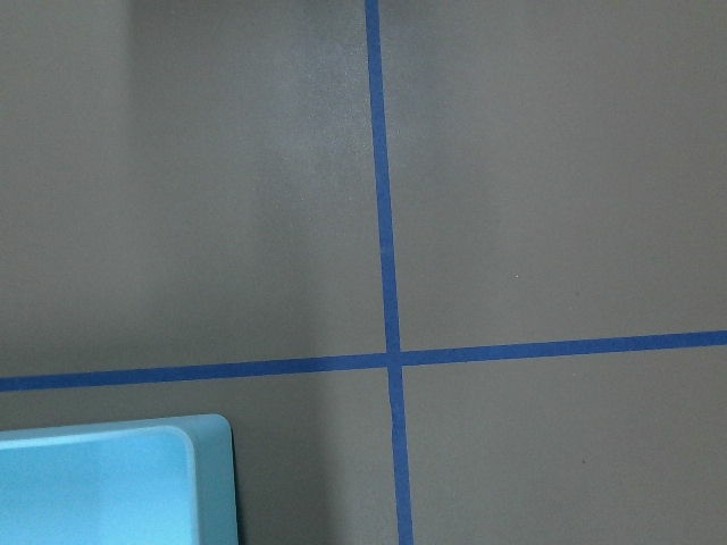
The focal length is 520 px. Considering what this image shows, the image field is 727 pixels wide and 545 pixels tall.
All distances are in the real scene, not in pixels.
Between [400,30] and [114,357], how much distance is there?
328mm

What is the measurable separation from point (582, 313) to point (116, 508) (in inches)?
14.21

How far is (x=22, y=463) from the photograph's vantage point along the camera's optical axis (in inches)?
14.75

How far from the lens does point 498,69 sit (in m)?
0.401

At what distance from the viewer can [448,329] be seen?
382 mm

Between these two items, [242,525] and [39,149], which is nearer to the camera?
[242,525]

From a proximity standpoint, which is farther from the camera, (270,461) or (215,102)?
(215,102)

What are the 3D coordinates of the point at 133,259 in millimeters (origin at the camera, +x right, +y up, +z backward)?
(-172, 8, -391)

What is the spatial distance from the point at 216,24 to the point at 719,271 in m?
0.423

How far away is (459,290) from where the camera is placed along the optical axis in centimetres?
38.5

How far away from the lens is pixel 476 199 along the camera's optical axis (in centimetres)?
39.1

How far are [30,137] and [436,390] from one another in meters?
0.363

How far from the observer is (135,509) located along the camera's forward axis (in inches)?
14.54

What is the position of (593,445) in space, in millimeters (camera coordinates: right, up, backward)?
(163, -124, -372)

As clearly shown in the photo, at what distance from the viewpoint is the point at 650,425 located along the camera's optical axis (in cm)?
37.2

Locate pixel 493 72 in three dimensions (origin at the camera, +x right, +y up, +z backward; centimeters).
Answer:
(9.9, 15.2, -40.1)

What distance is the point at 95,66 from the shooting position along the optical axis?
0.408m

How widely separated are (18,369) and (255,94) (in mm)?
270

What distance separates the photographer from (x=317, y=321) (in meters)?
0.384

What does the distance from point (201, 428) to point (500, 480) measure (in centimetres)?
20.9
